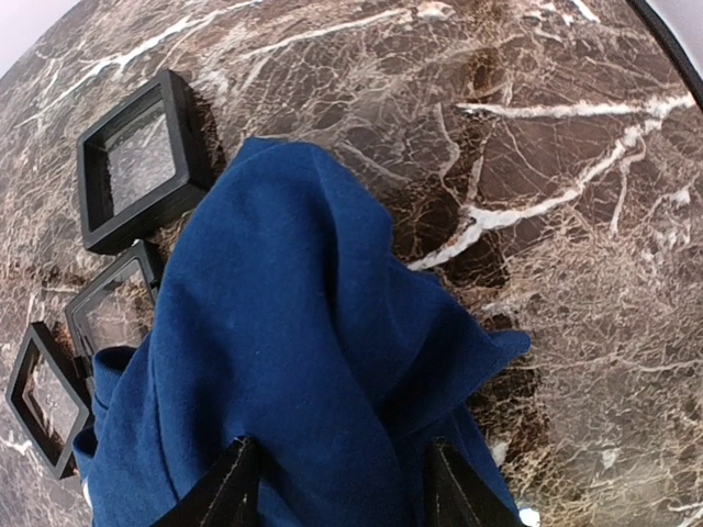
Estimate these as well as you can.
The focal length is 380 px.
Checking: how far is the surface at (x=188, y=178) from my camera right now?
13.7 centimetres.
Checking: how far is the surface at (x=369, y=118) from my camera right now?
14.2 centimetres.
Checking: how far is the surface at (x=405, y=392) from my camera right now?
10.0 centimetres.
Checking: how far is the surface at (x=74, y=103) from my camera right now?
19.8 centimetres.
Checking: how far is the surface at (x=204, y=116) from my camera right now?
16.3 centimetres.
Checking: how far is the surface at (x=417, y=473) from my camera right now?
9.5 centimetres.
